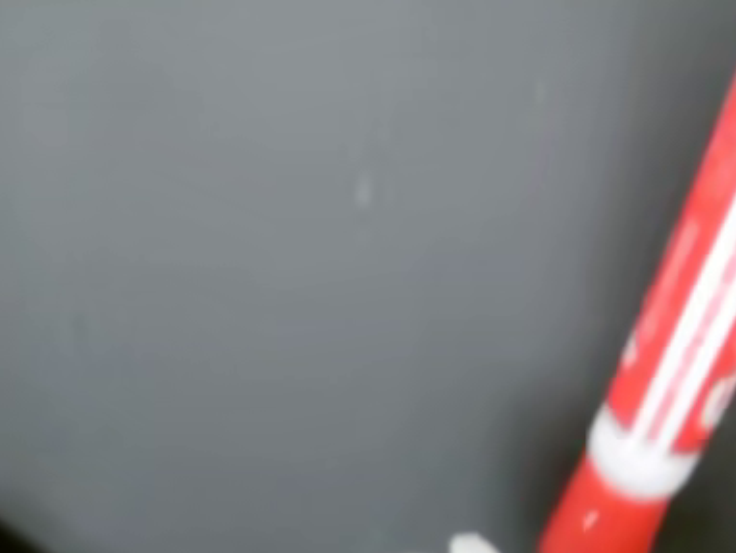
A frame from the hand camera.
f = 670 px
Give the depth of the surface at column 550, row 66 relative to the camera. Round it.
About 10 cm.

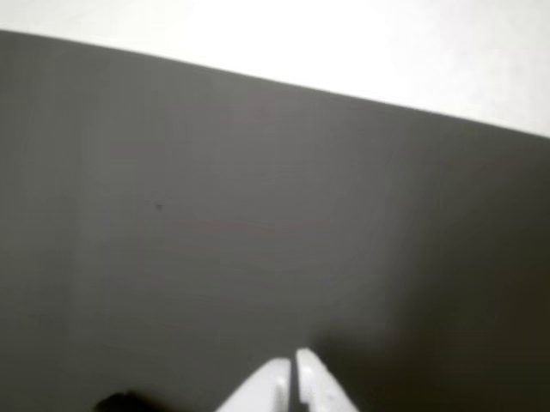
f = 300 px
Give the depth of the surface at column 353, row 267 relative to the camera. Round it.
About 10 cm.

